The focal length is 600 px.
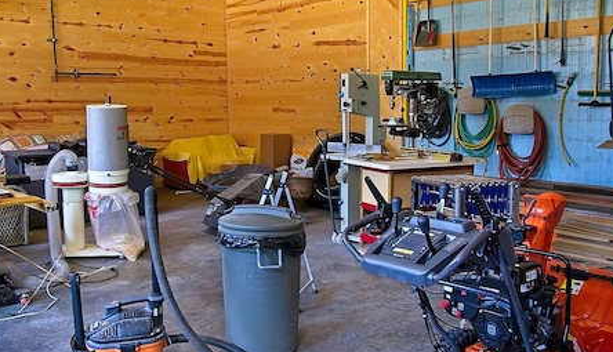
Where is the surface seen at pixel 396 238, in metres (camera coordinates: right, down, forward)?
(0.29, 0.20, 1.97)

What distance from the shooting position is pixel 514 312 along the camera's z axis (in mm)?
2042

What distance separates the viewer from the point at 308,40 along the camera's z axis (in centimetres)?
766

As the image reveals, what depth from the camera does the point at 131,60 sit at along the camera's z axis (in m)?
7.95

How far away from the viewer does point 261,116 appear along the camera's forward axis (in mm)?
8435

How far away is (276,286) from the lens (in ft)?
9.50

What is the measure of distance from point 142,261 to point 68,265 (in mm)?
570

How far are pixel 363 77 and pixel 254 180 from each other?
1537 millimetres

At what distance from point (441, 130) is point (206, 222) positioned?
2492mm

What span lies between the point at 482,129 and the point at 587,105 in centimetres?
105

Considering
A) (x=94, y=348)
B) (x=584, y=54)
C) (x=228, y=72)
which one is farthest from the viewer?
(x=228, y=72)

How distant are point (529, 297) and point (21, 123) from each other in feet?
21.8

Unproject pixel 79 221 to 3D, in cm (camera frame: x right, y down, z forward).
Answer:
(-181, 36, 478)

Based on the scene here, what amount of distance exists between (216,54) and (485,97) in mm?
4446

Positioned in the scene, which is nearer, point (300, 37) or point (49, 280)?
point (49, 280)

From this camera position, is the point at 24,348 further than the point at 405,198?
No

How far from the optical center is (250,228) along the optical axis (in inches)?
110

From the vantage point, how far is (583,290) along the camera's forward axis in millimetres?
2598

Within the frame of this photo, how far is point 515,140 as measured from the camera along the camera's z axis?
18.2ft

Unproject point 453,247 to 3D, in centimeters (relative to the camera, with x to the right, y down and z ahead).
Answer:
(44, 22, 183)

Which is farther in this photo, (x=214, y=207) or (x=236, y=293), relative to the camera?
(x=214, y=207)

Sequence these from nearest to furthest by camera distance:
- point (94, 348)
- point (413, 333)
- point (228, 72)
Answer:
point (94, 348), point (413, 333), point (228, 72)

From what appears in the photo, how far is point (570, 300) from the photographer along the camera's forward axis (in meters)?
2.43
